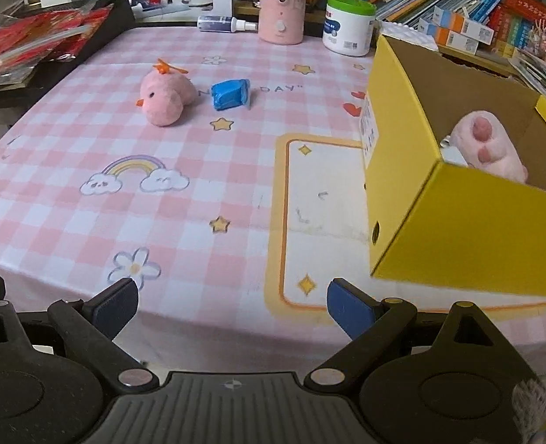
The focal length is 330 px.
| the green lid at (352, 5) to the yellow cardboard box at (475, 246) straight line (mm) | 466 |
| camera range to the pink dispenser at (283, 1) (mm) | 467 |
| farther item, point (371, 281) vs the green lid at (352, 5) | green lid at (352, 5) |
